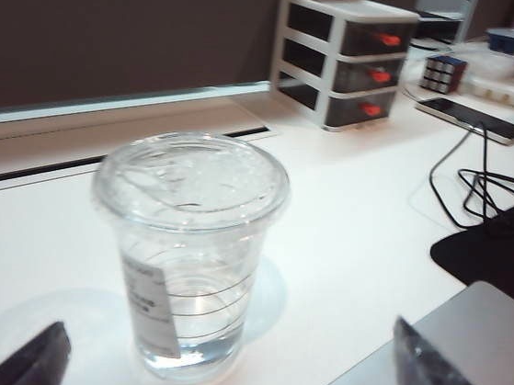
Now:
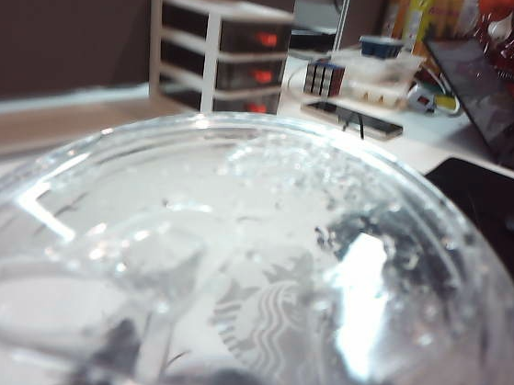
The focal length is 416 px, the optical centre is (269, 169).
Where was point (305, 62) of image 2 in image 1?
[425, 54]
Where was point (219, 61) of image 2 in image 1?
[338, 62]
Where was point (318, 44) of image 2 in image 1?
[441, 33]
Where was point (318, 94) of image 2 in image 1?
[436, 89]
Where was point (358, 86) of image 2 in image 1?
[480, 83]
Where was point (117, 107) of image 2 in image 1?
[241, 102]
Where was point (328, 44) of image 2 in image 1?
[452, 32]
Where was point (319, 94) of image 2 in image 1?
[437, 89]
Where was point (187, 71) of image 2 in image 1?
[306, 70]
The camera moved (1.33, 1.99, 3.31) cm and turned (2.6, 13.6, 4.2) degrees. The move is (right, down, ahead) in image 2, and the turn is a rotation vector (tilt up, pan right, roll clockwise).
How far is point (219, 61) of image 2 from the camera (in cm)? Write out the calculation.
In image 1: (338, 62)
Lens distortion: small
Without the rotation = (338, 62) rotated by (-2.6, -13.6, -4.2) degrees = (231, 82)
Parallax in y = 82 - 61 = 21 px
Pixels from centre = 82 - 169 = -87 px
Depth = (focal length · move down - pixels from centre · move ahead) / parallax = (416 · 1.99 - (-87) · 3.31) / 21 = (827.84 - (-287.97)) / 21 = 1115.81 / 21 = 53.1 cm
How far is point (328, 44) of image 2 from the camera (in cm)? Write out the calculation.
In image 1: (452, 32)
Lens distortion: small
Without the rotation = (452, 32) rotated by (-2.6, -13.6, -4.2) degrees = (333, 53)
Parallax in y = 53 - 44 = 9 px, too small to triangulate
Estimated depth ≈ 147.2 cm
